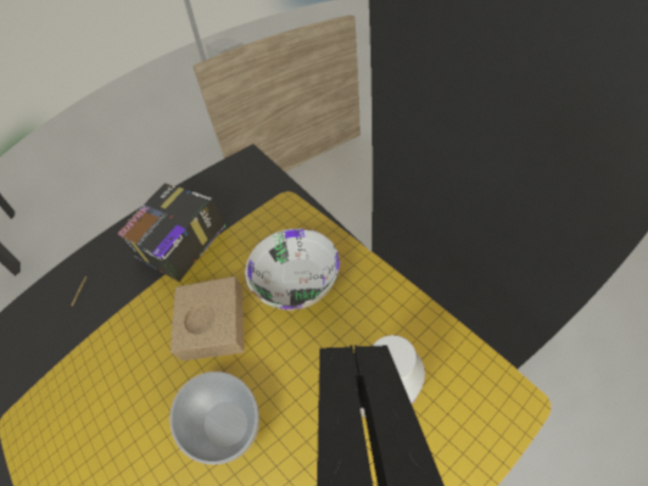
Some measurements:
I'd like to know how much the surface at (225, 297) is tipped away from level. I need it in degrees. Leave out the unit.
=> 0
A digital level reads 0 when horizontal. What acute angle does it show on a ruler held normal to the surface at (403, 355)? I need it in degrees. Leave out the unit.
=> 90
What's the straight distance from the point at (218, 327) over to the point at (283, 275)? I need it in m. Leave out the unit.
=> 0.09
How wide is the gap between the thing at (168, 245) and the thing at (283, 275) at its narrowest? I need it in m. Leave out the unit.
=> 0.09
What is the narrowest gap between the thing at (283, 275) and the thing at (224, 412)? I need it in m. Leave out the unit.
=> 0.08
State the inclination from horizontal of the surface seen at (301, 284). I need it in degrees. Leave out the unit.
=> 0
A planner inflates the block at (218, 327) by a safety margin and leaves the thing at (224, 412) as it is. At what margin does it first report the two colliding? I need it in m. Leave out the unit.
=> 0.03
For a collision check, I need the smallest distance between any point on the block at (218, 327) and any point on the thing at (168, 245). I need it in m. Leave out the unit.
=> 0.03
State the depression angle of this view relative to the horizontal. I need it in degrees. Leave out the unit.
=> 51
